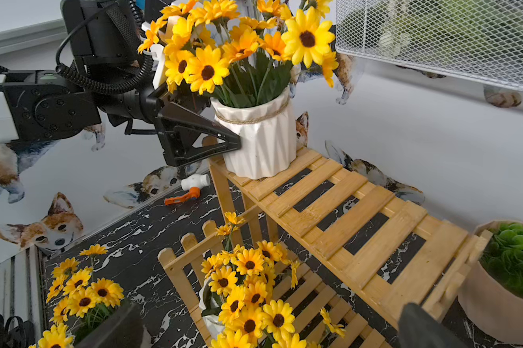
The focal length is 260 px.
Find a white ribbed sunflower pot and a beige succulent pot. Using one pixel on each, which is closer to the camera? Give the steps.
White ribbed sunflower pot: pixel (264, 123), depth: about 26.0 cm
Beige succulent pot: pixel (516, 322), depth: about 34.7 cm
Compare the depths: 26.0 < 34.7
Closer to the camera: white ribbed sunflower pot
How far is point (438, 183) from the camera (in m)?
0.552
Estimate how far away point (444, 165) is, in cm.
52.4
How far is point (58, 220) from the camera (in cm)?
65.8
